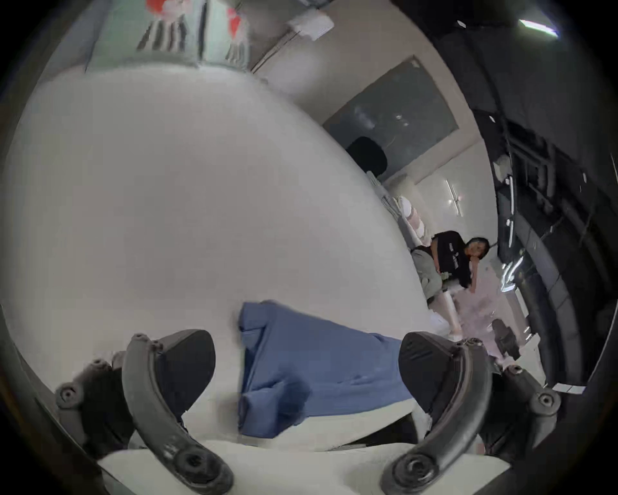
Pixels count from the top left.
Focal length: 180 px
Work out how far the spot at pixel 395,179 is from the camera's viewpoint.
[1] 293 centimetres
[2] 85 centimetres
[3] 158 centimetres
1
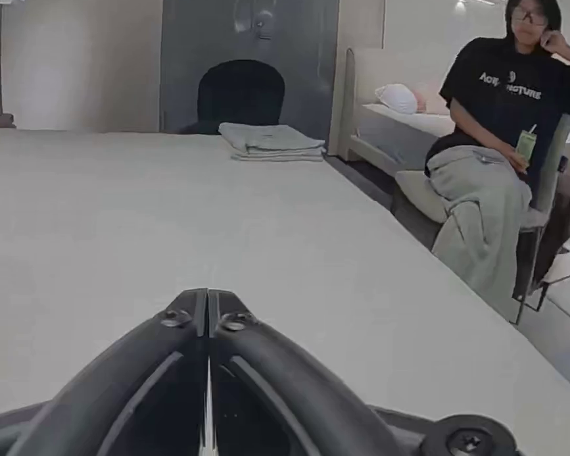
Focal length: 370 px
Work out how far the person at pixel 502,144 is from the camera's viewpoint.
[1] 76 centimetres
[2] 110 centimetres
2
